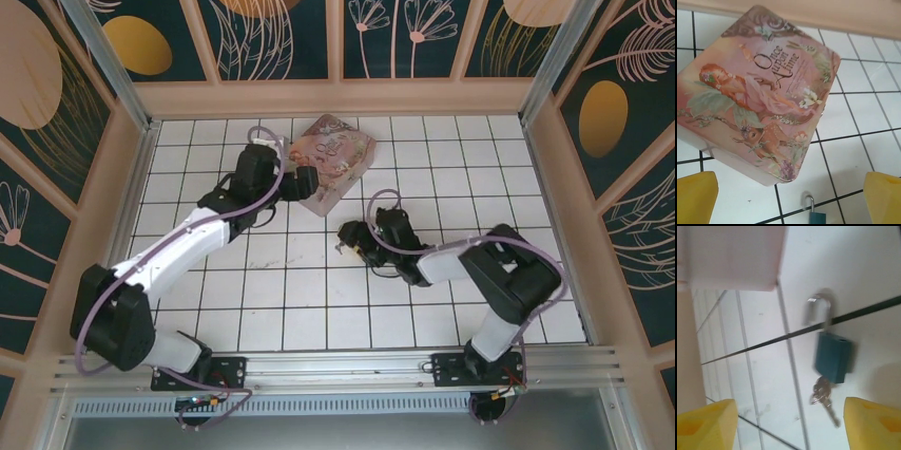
- Who's closer to the camera, the padlock seen at (833, 357) or point (787, 295)?
A: point (787, 295) B: the padlock seen at (833, 357)
- B: the padlock seen at (833, 357)
- How far into the scene is point (739, 428), counting from the camera?
A: 295 millimeters B: 528 millimeters
- A: 295 millimeters
- Say how far the dark-grey key seen at (826, 399) is from point (739, 428).
A: 227 millimeters B: 902 millimeters C: 452 millimeters
- A: 227 millimeters
